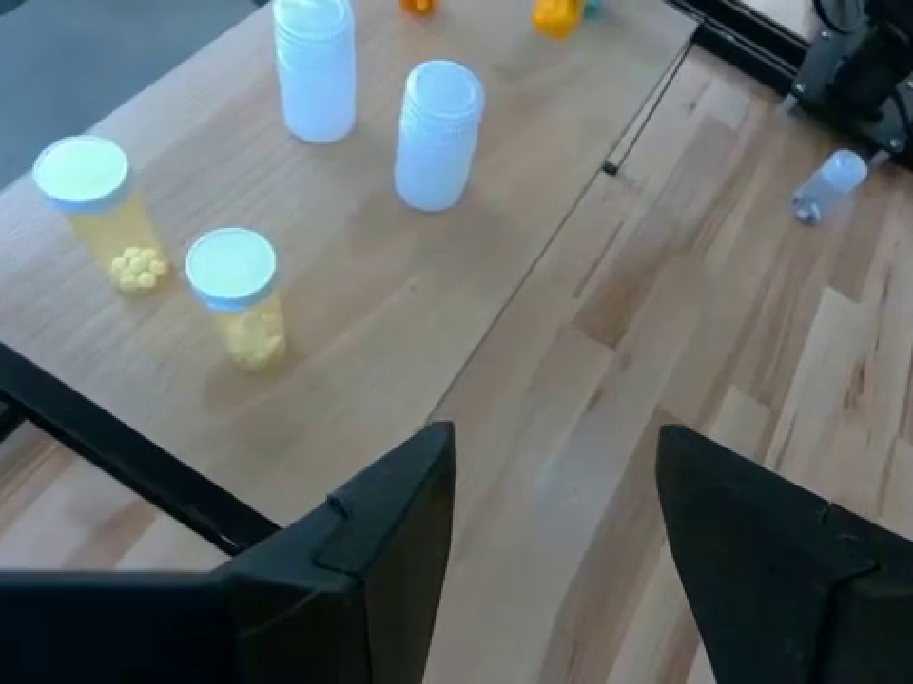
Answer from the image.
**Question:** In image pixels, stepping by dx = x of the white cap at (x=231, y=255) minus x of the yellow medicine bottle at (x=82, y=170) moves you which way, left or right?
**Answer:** Right.

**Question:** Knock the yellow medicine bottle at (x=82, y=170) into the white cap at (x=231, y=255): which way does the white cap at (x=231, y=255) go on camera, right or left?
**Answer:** Right.

